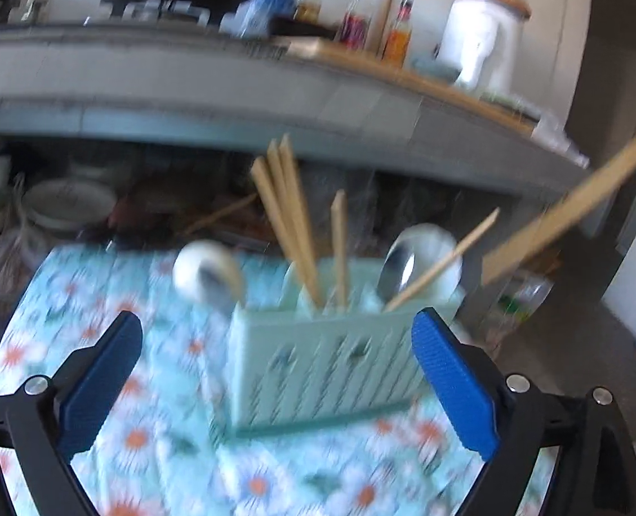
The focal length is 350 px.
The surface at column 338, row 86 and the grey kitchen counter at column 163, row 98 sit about 6.8 in from each other.
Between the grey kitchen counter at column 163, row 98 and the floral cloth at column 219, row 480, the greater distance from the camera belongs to the grey kitchen counter.
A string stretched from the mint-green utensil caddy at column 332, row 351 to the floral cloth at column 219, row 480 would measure 5.5 in.
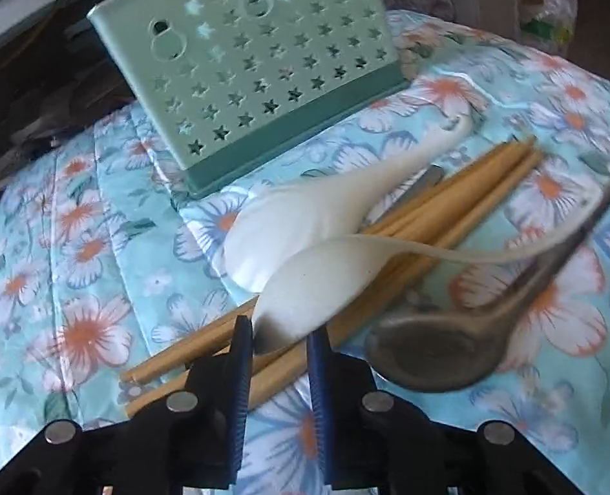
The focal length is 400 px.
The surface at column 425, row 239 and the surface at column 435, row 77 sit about 6.8 in from each other.
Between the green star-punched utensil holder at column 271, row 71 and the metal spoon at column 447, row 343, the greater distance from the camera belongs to the green star-punched utensil holder.
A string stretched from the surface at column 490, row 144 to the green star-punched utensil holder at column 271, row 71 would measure 5.6 in.
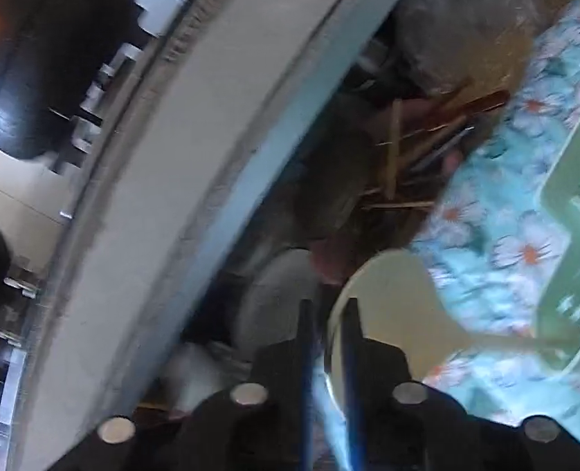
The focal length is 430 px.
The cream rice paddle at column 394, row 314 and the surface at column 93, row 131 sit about 18.2 in from each other.
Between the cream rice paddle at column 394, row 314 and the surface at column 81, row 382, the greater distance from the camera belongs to the surface at column 81, row 382.
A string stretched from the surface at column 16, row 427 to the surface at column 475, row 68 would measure 25.1 in.
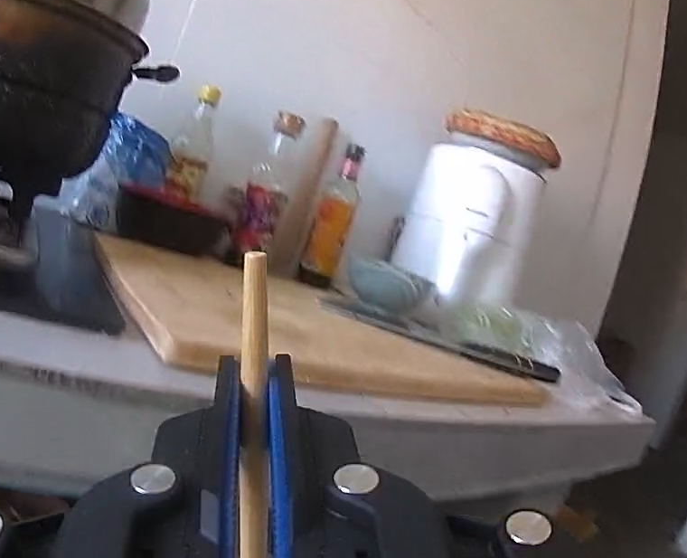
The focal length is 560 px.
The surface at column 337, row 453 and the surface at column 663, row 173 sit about 202.3 in from each other.
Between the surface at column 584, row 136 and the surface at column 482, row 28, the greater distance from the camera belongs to the surface at column 584, row 136.
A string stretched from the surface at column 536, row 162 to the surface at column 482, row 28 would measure 15.4 in.
